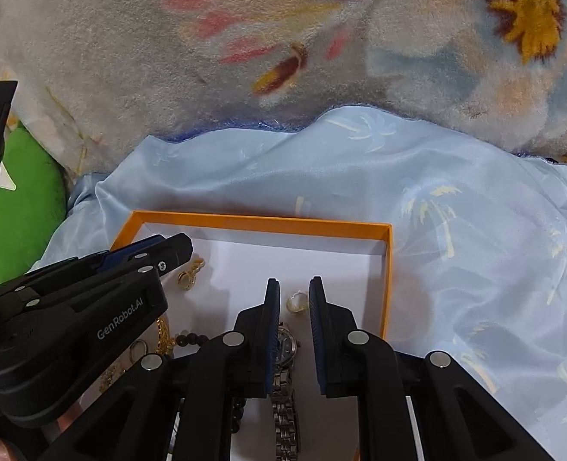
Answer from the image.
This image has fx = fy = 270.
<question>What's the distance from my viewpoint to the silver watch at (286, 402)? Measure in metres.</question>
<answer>0.117 metres.</answer>
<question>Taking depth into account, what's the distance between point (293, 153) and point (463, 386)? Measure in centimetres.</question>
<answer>15.7 centimetres.</answer>
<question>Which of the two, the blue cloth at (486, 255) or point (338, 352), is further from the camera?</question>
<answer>The blue cloth at (486, 255).</answer>
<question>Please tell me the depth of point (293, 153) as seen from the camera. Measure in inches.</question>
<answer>6.7 inches.</answer>
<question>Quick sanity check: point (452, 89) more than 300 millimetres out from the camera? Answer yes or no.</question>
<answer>No.</answer>
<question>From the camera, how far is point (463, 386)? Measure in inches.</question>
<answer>1.9 inches.</answer>
